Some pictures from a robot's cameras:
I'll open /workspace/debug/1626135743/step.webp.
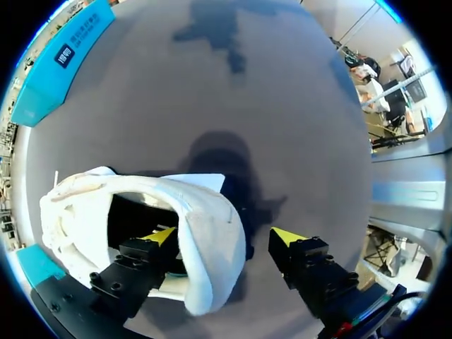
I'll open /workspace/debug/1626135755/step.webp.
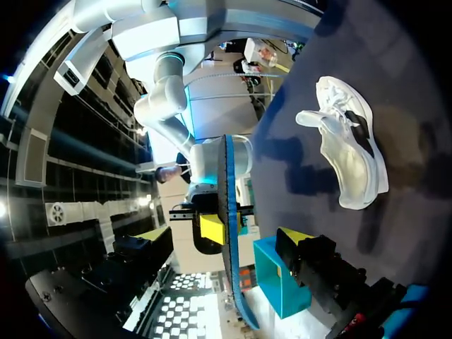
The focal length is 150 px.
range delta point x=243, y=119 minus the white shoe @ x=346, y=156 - 2.226 m
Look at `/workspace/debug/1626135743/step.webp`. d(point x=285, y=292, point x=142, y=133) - 0.304 m
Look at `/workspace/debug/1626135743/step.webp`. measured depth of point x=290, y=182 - 0.167 m
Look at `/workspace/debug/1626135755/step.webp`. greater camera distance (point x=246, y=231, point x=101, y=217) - point x=101, y=217
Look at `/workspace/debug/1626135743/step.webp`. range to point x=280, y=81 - 0.173 m
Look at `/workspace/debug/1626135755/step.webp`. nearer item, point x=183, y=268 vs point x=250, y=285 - point x=183, y=268
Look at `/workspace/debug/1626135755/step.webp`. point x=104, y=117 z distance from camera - 3.388 m
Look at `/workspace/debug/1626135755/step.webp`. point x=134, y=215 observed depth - 5.034 m
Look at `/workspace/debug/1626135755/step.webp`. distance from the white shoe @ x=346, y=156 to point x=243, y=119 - 2.402 m
